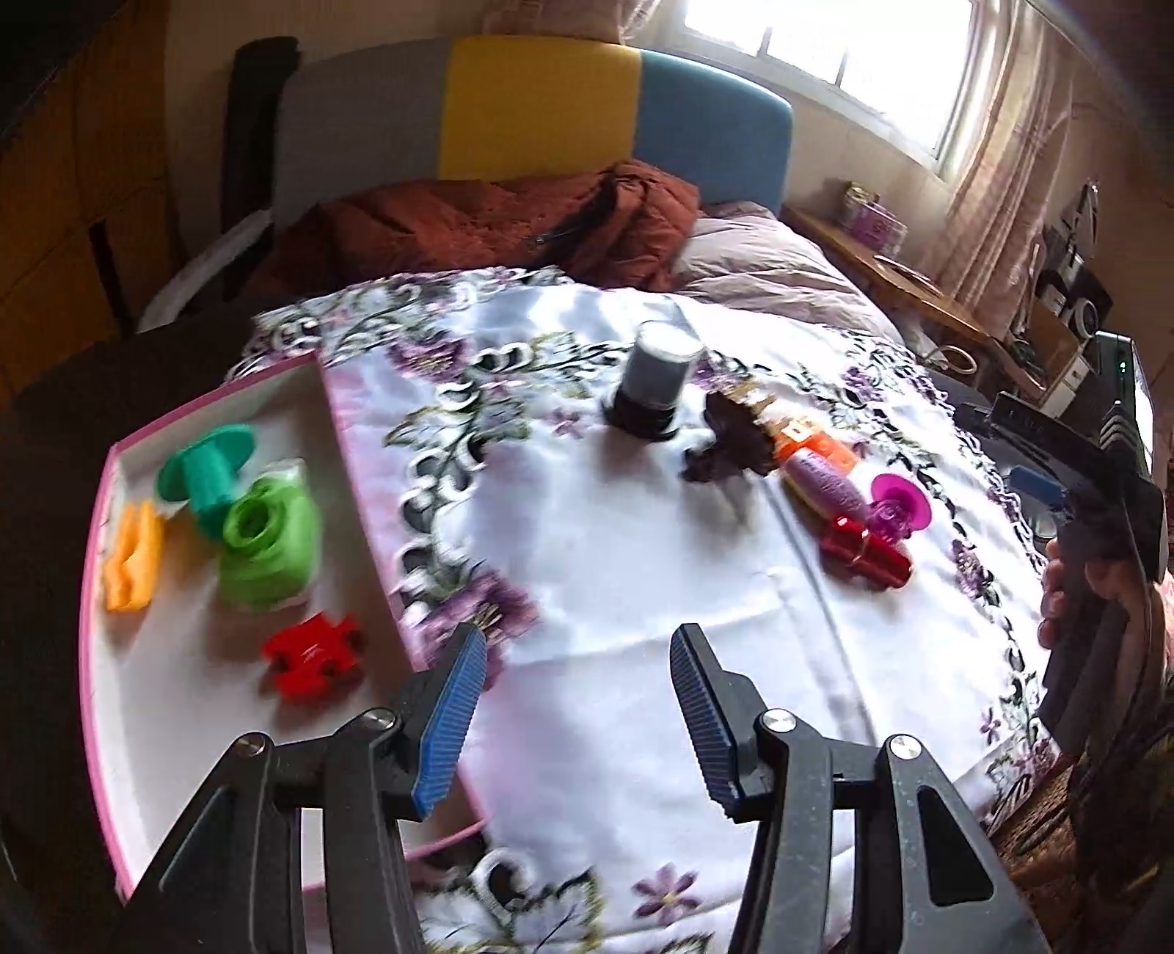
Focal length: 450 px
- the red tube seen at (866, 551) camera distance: 24.3 cm
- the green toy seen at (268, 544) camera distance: 16.5 cm
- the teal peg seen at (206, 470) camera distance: 18.3 cm
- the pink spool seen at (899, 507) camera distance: 25.7 cm
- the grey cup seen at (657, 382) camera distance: 26.8 cm
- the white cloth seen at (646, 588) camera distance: 22.4 cm
